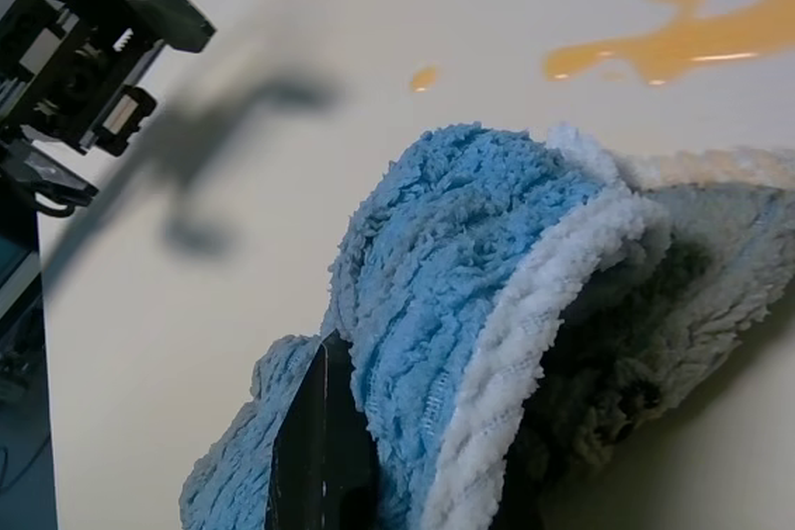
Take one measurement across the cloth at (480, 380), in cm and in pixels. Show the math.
Actual span ≈ 6.5 cm
Endpoints: (350, 222), (559, 477)
Apparent span = sqrt((559 - 350)^2 + (477 - 222)^2) = 330 px
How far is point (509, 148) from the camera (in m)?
0.106
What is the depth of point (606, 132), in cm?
13.7
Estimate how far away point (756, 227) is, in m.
0.097
